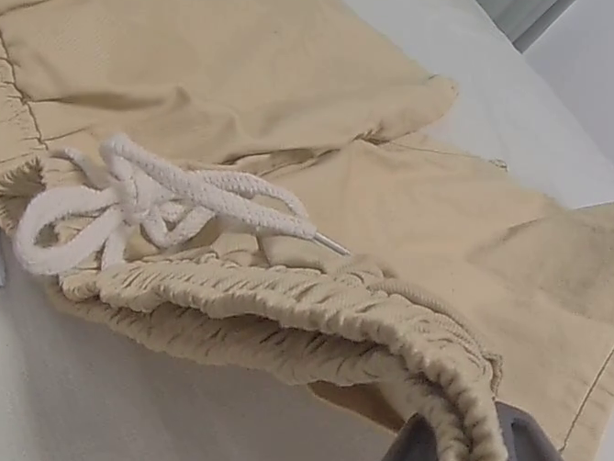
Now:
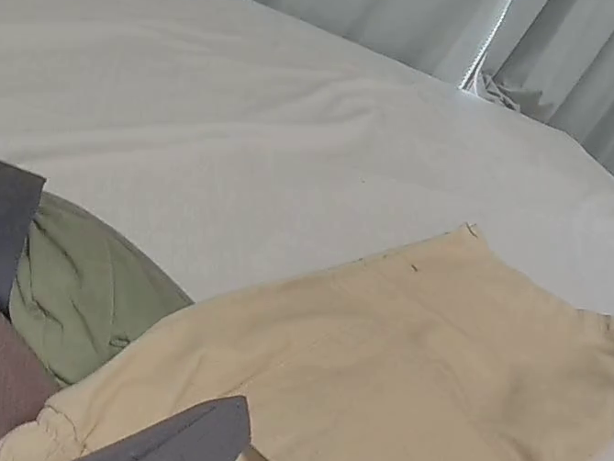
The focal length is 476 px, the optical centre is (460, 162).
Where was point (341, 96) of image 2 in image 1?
out of view
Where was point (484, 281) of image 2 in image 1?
[323, 5]
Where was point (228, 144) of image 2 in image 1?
out of view
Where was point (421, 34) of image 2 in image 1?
out of view
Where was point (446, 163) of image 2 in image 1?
out of view
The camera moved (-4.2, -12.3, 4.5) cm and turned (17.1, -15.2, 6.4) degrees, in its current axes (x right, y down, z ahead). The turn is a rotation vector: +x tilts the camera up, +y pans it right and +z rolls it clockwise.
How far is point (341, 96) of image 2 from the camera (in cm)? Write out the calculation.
Match in image 1: out of view, so can't triangulate
Depth by eye ≈ 75.2 cm
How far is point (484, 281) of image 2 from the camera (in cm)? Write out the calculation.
Match in image 1: (323, 5)
Lens distortion: too large to triangulate
Depth by eye ≈ 46.9 cm
